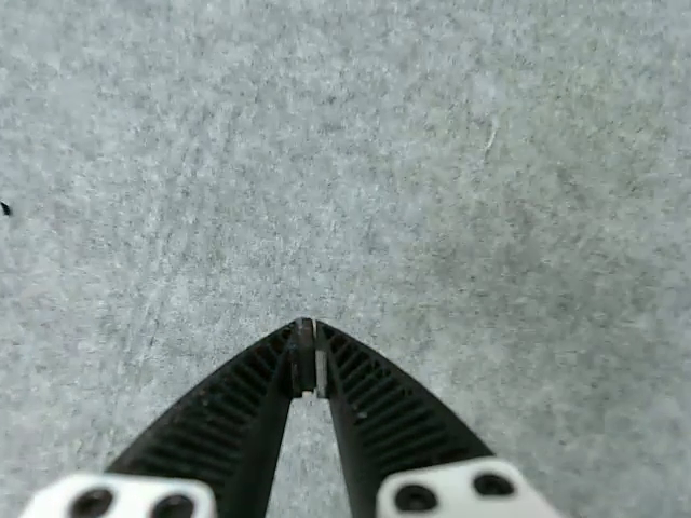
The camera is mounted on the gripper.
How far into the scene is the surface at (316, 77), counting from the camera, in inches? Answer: approx. 9 inches
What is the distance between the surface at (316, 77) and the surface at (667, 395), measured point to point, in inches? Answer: approx. 9 inches
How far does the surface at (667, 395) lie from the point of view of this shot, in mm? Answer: approx. 234 millimetres
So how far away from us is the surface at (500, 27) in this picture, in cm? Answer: approx. 23 centimetres
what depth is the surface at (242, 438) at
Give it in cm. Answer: approx. 9 centimetres
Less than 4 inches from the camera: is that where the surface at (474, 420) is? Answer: no
